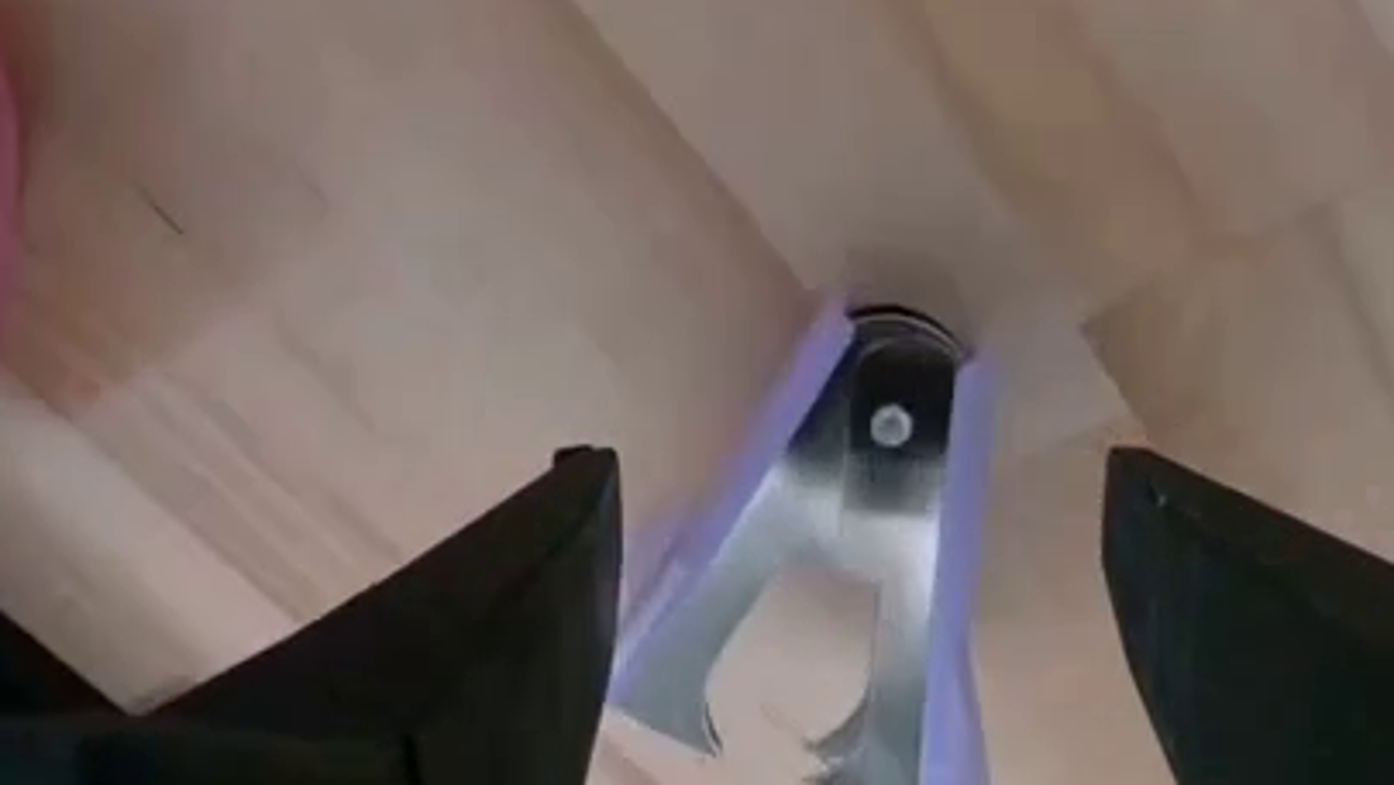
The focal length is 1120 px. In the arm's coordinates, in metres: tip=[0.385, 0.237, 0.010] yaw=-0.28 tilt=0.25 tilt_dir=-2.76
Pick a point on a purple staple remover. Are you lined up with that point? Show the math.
Purple staple remover: at (855, 480)
Spot straight below the gripper: (876, 492)
Gap right in the picture: about -0.002 m
Gap up in the picture: about 0.000 m
Picture right, in the arm's axes = (cos(yaw), sin(yaw)) = (cos(-0.28), sin(-0.28)) = (0.961, -0.276)
Picture up, in the arm's axes = (-sin(yaw), cos(yaw)) = (0.276, 0.961)
Move = gap right * picture right + gap up * picture up = -0.002 * (0.961, -0.276) + 0.000 * (0.276, 0.961) = (-0.002, 0.001) m
New position = tip + move = (0.385, 0.237) + (-0.002, 0.001) = (0.383, 0.238) m
Distance to move = sqrt((-0.002)^2 + 0.001^2) = 0.002 m
Lined up (within 0.02 m)? 0.002 < 0.02, so yes
